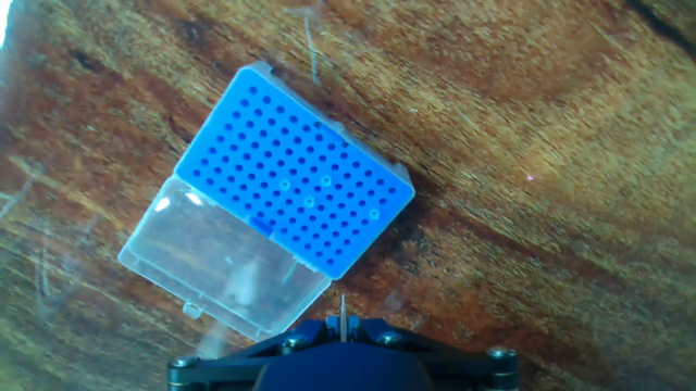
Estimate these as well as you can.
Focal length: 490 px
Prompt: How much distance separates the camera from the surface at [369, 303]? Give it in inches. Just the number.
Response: 14

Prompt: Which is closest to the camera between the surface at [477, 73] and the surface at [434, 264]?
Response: surface at [477, 73]

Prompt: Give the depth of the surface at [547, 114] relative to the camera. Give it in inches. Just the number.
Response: 12

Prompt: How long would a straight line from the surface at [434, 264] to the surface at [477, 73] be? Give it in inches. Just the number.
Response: 5

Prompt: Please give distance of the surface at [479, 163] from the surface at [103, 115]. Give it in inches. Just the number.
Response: 10

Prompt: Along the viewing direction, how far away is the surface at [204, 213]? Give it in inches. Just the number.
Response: 13

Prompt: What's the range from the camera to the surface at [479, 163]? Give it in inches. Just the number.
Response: 13

